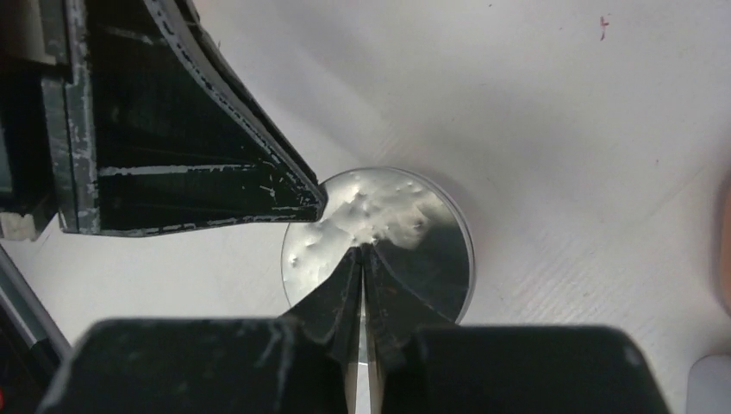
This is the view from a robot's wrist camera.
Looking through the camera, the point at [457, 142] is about 208 millimeters away.
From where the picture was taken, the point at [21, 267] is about 330 millimeters away.
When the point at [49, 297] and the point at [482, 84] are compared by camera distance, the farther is the point at [49, 297].
